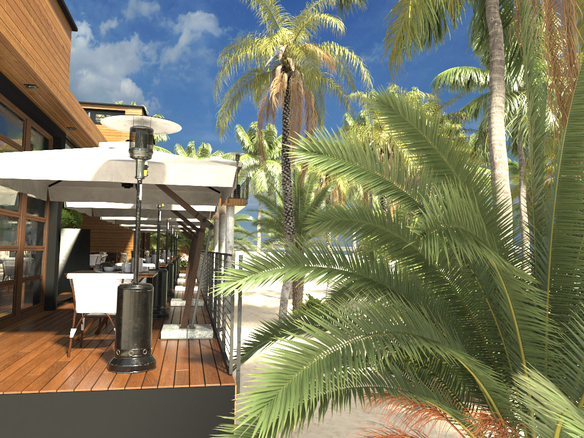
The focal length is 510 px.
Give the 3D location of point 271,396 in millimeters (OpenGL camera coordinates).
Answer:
(-106, -954, -2583)

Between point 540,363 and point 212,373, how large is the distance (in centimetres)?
261

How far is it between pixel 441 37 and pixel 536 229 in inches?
556

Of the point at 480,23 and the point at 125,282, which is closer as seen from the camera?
the point at 125,282

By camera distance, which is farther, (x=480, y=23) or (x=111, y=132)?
(x=111, y=132)

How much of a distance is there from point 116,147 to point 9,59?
137 centimetres

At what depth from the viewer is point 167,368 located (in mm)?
4356

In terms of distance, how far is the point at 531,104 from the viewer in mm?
3806

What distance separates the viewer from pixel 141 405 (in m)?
3.77

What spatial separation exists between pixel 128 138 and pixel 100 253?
16.6 meters

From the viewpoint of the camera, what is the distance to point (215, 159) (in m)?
24.0

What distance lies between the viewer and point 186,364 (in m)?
4.54

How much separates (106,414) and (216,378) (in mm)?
845

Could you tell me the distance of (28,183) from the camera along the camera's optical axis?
6.18 metres

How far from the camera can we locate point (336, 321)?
115 inches

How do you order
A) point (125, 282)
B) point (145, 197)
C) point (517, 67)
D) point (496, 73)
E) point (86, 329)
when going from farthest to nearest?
point (517, 67) > point (496, 73) > point (145, 197) > point (86, 329) > point (125, 282)

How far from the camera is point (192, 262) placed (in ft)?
30.9

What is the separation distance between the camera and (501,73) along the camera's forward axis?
11203mm

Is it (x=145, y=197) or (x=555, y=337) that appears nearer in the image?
(x=555, y=337)

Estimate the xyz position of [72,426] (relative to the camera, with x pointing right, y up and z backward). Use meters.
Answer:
(-1.59, -1.57, -3.66)

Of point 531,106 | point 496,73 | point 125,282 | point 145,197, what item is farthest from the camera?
point 496,73

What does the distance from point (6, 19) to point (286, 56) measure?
1626 centimetres

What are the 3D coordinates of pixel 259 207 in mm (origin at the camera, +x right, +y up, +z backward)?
(-3285, 207, -51551)
